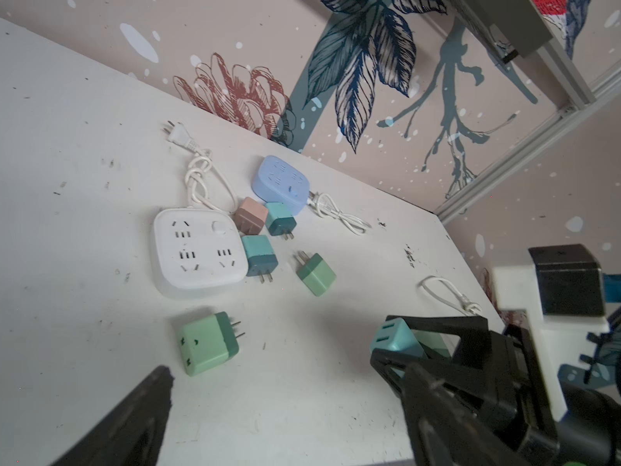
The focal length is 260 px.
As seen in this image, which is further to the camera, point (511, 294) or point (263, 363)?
point (263, 363)

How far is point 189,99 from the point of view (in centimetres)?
49.4

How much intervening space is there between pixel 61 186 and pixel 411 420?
0.359 metres

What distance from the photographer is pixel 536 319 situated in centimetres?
16.8

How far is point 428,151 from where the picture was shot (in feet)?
2.466

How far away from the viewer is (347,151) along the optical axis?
0.686 meters

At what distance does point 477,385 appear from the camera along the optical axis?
180 mm

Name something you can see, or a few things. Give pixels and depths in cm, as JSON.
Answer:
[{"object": "light green plug", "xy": [207, 343], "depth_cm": 23.3}]

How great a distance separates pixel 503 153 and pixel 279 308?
0.818 meters

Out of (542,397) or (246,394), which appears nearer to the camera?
(542,397)

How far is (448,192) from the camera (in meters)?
0.894

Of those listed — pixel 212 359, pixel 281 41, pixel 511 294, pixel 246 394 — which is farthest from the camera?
pixel 281 41

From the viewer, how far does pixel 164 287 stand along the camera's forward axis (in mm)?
248

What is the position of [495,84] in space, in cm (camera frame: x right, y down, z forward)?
(42.4, -32.2, 64.5)

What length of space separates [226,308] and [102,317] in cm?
11.5

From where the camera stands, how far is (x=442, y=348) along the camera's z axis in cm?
26.7

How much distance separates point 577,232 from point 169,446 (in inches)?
34.61

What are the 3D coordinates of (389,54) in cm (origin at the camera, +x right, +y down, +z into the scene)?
(15.8, -33.8, 54.2)
